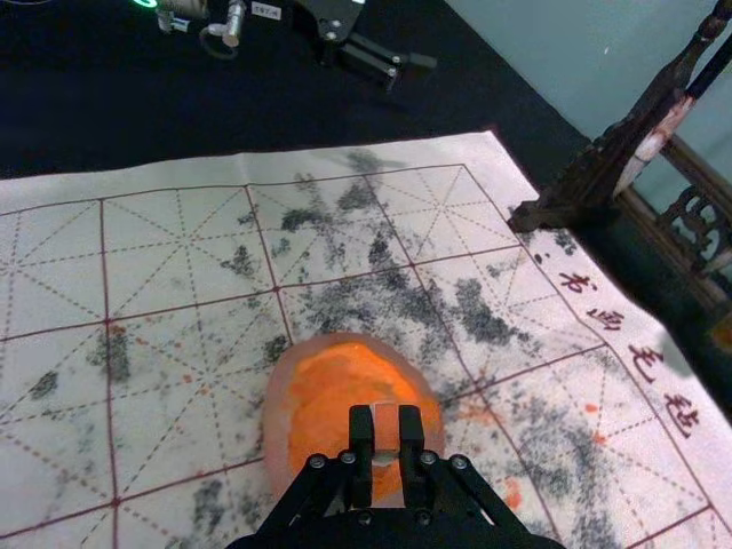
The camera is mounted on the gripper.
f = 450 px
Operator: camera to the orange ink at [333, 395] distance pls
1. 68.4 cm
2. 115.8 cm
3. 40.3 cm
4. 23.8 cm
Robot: 4
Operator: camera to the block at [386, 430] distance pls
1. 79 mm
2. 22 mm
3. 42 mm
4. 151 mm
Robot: 4
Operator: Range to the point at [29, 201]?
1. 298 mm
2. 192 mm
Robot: 1
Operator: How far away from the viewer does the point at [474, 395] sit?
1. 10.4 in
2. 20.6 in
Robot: 1
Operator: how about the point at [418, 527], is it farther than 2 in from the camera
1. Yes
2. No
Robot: 1
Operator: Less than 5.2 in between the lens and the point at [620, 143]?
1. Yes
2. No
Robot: 2
